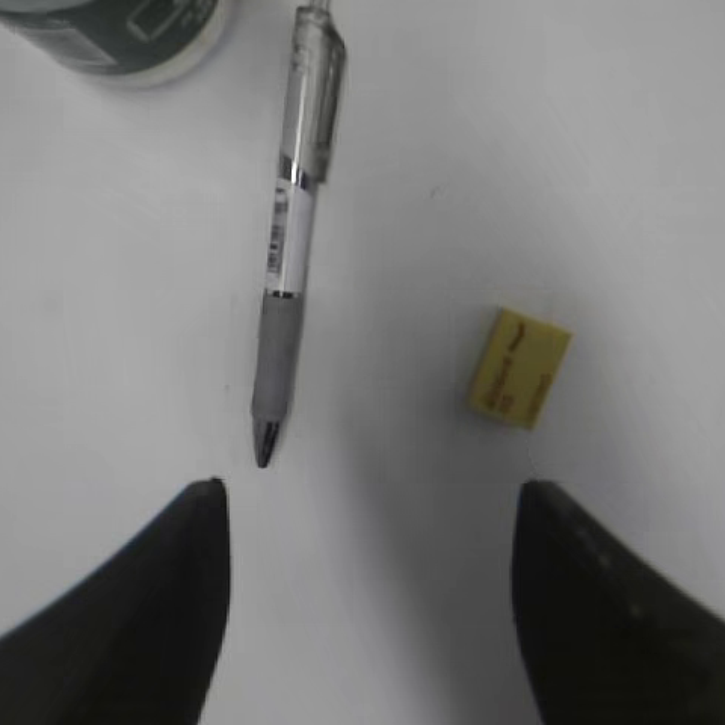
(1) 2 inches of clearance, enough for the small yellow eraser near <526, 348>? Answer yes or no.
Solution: Yes
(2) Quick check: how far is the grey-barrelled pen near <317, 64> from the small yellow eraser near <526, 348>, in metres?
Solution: 0.101
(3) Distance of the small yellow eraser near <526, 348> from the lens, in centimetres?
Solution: 21.8
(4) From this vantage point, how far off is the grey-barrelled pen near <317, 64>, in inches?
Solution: 8.2
